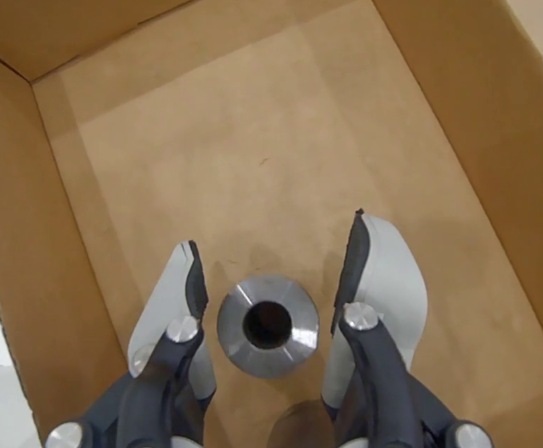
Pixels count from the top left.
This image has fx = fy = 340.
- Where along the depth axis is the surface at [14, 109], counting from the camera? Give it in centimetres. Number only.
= 17.9
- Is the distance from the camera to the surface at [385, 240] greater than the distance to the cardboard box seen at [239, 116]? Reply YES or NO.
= NO
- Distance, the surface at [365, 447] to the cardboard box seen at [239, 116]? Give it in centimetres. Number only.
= 16.7
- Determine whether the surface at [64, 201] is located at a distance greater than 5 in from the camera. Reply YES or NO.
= YES
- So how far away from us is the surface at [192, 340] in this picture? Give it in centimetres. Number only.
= 8.5
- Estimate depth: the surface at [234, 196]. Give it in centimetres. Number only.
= 18.1
